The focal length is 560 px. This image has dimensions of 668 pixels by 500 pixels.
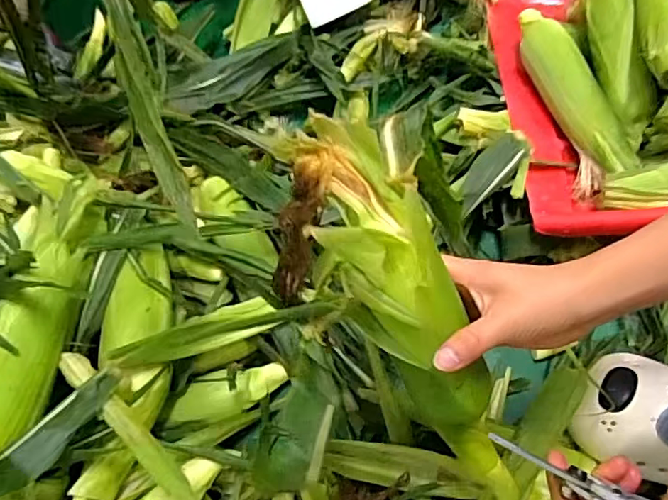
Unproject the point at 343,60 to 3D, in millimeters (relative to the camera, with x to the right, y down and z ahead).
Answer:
(19, -243, 787)

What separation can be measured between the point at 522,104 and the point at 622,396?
0.363 m

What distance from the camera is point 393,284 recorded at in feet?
1.032

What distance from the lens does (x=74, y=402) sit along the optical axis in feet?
1.531

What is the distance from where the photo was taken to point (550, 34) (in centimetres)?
66.3

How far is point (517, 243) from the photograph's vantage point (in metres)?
0.584

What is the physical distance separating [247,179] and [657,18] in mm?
463

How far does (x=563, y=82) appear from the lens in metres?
0.631

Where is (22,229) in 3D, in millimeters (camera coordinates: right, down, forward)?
(-293, -13, 581)

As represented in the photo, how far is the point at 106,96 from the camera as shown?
2.523ft

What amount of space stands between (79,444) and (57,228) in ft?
0.632

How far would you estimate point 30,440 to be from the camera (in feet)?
1.435

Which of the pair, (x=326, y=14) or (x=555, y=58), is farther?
(x=326, y=14)

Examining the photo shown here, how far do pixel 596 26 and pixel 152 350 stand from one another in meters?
0.586

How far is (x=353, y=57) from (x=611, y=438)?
545 millimetres

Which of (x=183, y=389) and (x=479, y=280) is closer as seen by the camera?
(x=479, y=280)

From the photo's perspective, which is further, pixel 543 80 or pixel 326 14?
pixel 326 14

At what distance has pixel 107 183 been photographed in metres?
0.579

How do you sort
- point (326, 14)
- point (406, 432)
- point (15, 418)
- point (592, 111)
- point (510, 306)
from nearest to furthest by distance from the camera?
1. point (510, 306)
2. point (15, 418)
3. point (406, 432)
4. point (592, 111)
5. point (326, 14)

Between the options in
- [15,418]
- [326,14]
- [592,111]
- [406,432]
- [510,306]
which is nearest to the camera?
[510,306]

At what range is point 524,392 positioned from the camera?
1.842 ft

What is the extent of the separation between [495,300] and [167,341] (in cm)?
31.3

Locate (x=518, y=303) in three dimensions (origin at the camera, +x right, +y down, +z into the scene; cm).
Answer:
(11.9, 3.5, 34.4)
